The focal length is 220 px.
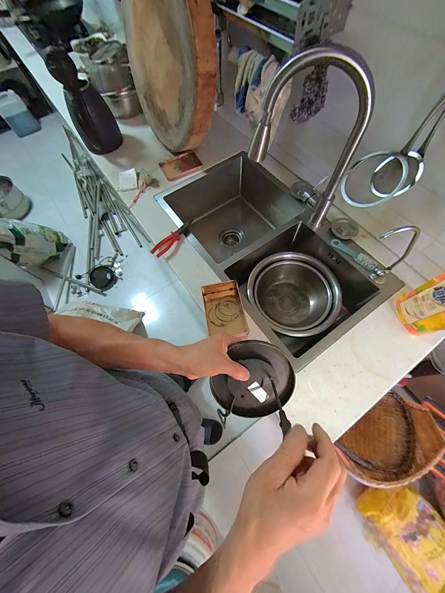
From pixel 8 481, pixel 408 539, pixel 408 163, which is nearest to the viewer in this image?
pixel 8 481

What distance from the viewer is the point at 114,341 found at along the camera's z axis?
374mm

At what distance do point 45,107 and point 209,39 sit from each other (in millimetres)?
2301

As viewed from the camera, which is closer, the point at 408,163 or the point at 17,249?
the point at 408,163

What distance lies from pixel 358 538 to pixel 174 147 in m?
1.841

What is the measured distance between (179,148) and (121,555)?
101.3 cm

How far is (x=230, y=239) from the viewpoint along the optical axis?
100.2 centimetres

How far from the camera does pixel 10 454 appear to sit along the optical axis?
169 millimetres

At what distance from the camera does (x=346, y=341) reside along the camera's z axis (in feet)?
1.926

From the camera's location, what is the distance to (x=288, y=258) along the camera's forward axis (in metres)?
0.791

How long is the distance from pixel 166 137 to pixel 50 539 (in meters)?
1.030

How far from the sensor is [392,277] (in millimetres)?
659

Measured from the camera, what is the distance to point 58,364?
0.249 meters

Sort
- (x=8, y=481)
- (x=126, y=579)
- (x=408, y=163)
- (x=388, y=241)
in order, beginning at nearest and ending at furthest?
(x=8, y=481) < (x=126, y=579) < (x=408, y=163) < (x=388, y=241)

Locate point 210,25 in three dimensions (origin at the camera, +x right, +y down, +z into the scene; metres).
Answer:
(-0.029, -0.668, 0.543)

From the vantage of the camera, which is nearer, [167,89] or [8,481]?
[8,481]

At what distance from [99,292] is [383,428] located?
1.683m

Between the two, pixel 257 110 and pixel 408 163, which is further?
pixel 257 110

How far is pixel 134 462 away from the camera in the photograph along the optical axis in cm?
25.7

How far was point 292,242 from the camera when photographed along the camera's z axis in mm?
854

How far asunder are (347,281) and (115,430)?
831mm

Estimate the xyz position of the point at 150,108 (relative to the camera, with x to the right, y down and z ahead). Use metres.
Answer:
(-0.283, -0.737, 0.867)

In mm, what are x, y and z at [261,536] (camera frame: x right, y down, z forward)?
(39, 238, 219)
